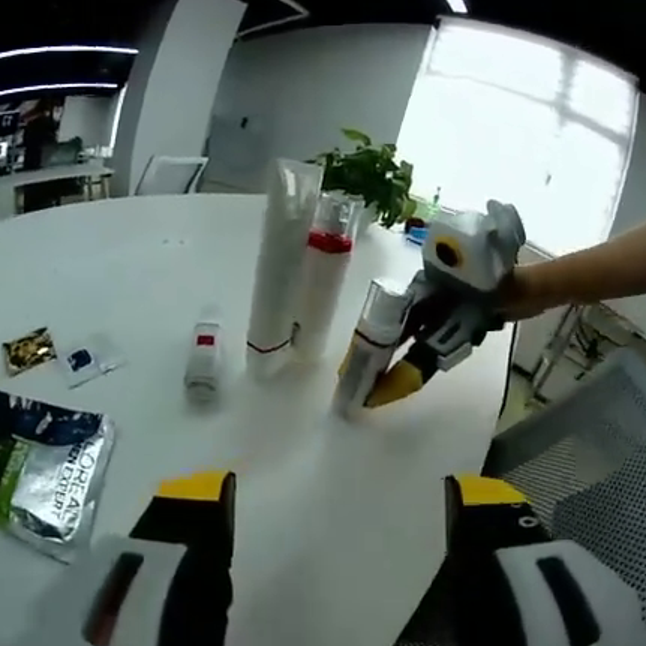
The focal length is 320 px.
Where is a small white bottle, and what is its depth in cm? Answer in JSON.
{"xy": [387, 305], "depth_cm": 21.0}
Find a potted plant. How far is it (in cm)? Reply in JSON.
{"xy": [367, 171], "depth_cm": 87.7}
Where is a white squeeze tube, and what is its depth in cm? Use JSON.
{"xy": [294, 185], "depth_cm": 20.4}
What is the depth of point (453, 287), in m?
0.269
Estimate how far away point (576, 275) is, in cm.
25.6
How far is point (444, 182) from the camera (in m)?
2.176
